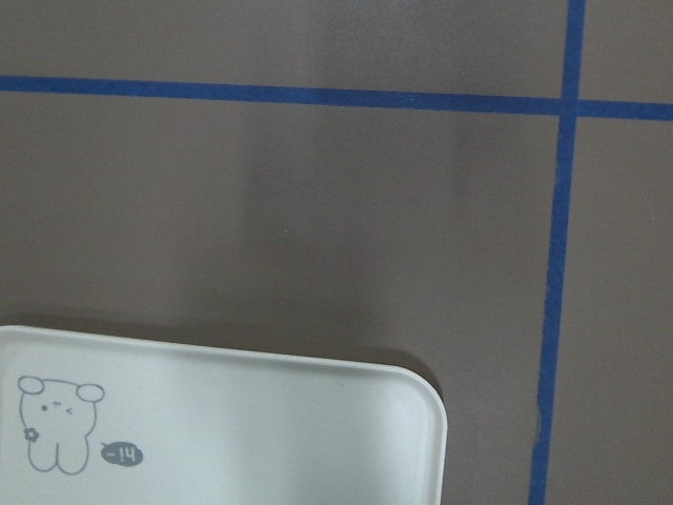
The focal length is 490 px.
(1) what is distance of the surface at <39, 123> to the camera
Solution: The camera is 316mm from the surface at <39, 123>.
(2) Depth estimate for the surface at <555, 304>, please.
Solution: Maybe 293mm.
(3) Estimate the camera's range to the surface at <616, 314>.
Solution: I'd say 290mm.
